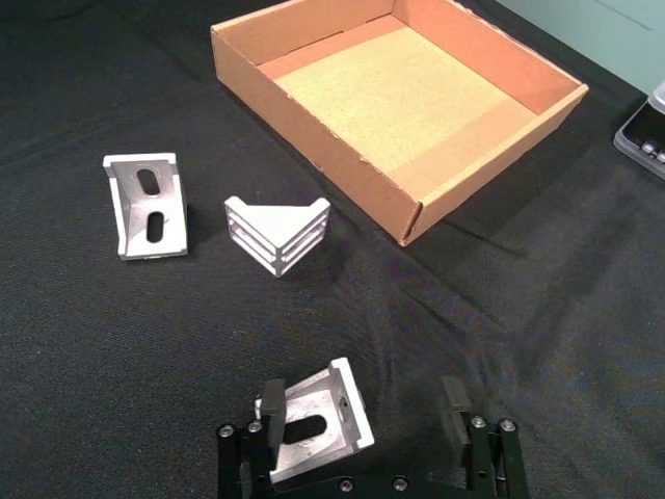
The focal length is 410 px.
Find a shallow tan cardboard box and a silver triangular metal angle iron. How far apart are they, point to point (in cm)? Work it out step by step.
Shallow tan cardboard box: at (405, 98), depth ≈ 33.1 cm
Silver triangular metal angle iron: at (277, 234), depth ≈ 20.5 cm
Offset across the image ≈ 14.4 cm
Depth offset = 33.1 − 20.5 = 12.6 cm
Total distance = √(offset across the image² + depth offset²) = √(14.4² + 12.6²) = 19.1 cm
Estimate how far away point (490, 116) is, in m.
0.335
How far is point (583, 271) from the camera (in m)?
0.265
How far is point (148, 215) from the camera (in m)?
0.232
